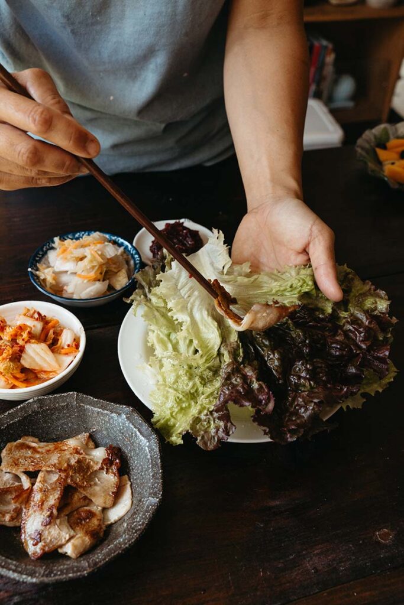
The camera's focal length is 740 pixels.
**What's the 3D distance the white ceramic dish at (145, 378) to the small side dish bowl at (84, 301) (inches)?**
About 5.1 in.

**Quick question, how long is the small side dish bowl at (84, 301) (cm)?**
About 12.0 cm.

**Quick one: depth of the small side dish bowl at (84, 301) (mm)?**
About 735 mm.

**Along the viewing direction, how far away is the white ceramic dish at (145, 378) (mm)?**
About 645 mm.

